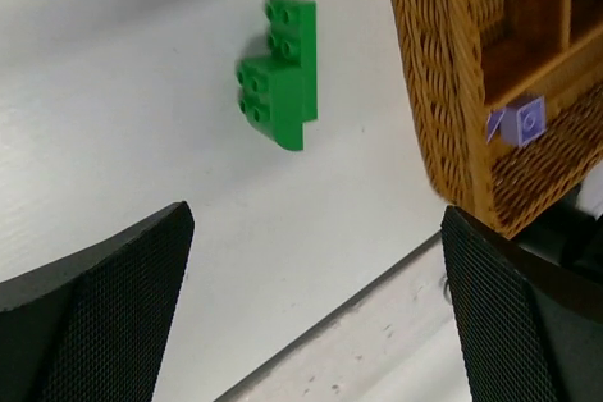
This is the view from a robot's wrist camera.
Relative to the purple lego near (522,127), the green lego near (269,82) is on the left in the image.
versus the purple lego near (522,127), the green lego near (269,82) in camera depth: closer
